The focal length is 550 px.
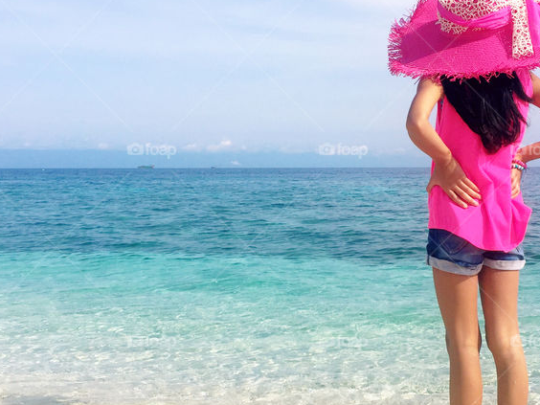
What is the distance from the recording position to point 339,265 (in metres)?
10.8

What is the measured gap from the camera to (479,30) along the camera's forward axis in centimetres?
218

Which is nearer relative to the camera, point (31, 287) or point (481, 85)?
point (481, 85)

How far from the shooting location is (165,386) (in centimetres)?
465

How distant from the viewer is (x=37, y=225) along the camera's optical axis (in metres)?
19.1

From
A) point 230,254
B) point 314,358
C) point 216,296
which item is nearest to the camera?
point 314,358

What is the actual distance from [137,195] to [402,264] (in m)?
27.8

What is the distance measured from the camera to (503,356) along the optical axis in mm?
2290

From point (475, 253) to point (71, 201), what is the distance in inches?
1252

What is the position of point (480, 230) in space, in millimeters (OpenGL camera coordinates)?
(861, -114, -2187)

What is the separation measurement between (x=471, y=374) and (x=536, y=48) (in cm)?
139

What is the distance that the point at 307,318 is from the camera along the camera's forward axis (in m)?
6.79

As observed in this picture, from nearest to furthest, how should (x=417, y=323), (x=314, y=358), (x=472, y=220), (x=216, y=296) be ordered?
(x=472, y=220)
(x=314, y=358)
(x=417, y=323)
(x=216, y=296)

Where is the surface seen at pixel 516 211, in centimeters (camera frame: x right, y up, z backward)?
(104, -4, -224)

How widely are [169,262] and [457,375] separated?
31.6 feet

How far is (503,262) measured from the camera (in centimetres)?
225

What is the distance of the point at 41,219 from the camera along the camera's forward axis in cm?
2103

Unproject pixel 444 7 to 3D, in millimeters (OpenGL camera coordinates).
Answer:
(711, 793, -2195)

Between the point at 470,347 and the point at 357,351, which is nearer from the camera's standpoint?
the point at 470,347

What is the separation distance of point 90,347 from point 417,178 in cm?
7430

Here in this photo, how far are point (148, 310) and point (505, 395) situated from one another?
5.86 metres

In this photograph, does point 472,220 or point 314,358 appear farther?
point 314,358

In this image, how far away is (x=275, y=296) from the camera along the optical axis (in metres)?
8.13
